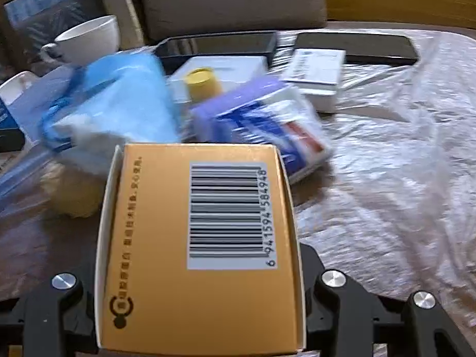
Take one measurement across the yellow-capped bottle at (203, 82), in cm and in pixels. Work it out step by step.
Physical span ≈ 2.6 cm
Edge pixels: (186, 90), (217, 77)
Apparent span = √((217 − 186)² + (90 − 77)²) = 34 px
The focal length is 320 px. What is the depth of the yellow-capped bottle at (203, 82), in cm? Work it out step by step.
Depth = focal length × physical span ÷ apparent span = 320 × 2.6 ÷ 34 = 24.5 cm
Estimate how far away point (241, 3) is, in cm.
136.4
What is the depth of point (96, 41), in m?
0.37
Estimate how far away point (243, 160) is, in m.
0.09
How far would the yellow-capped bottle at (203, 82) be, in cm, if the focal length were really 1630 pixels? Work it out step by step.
Depth = focal length × physical span ÷ apparent span = 1630 × 2.6 ÷ 34 = 124.6 cm
